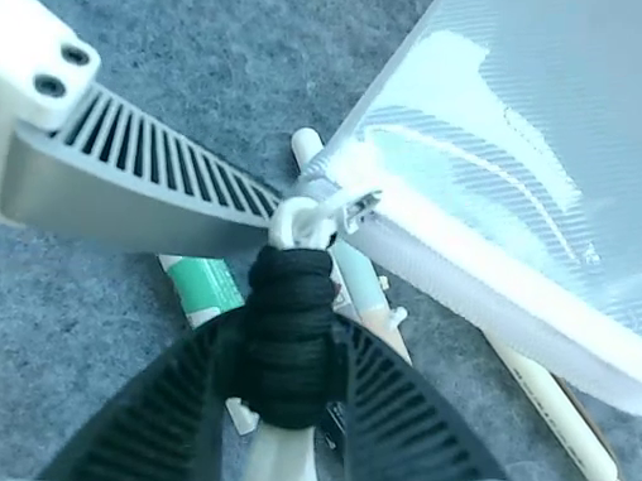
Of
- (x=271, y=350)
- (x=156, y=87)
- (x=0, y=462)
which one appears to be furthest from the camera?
(x=156, y=87)

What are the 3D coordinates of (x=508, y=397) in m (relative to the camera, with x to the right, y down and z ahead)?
(0.064, 0.053, 0.197)

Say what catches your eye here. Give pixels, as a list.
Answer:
- slider [357,208]

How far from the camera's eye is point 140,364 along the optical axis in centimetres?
19.5

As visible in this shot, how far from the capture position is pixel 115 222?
10.8 centimetres

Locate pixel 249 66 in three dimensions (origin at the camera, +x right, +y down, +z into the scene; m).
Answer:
(-0.028, -0.068, 0.219)

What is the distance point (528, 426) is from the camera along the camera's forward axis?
19.6 cm

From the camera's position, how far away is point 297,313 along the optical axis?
0.109 meters

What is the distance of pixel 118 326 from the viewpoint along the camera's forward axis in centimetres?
19.7

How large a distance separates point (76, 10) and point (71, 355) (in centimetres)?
13.3

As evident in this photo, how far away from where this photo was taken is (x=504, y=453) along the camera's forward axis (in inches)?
7.64

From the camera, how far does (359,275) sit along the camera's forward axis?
19.4 cm

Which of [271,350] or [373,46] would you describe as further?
[373,46]

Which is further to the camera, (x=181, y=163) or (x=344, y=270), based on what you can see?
(x=344, y=270)

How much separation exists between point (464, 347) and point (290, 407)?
0.106 meters

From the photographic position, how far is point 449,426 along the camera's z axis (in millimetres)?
91

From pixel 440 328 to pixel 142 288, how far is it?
10.5 cm
